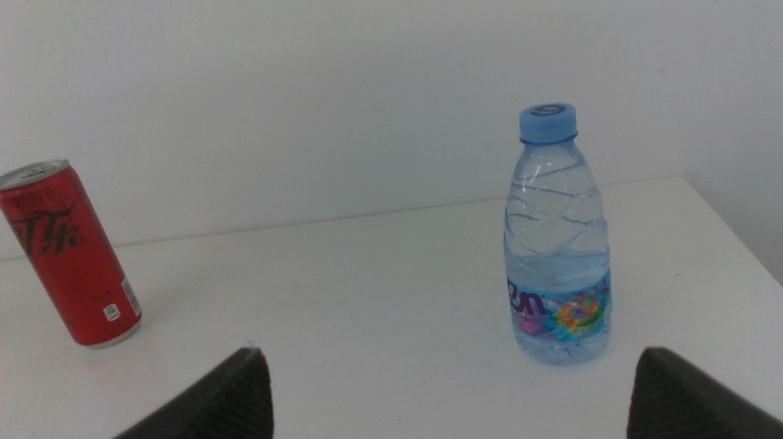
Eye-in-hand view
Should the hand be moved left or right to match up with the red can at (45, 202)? Left, judging by the image.
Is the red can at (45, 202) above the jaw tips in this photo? Yes.
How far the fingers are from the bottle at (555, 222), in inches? Looks like 8.9 in.
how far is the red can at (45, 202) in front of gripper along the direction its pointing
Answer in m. Estimated 0.314 m.
